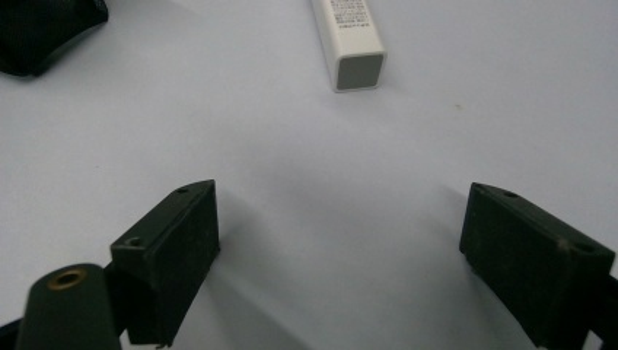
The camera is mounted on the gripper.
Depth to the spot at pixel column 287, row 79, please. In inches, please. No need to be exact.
5
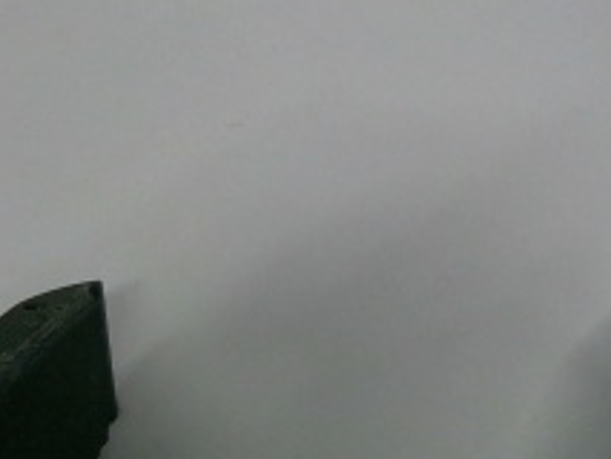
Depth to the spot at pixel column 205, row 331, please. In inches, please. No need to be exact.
4
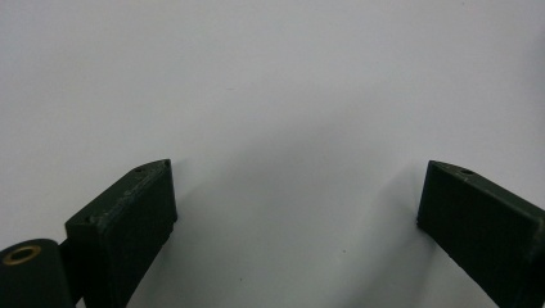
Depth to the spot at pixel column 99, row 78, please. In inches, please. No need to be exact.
5
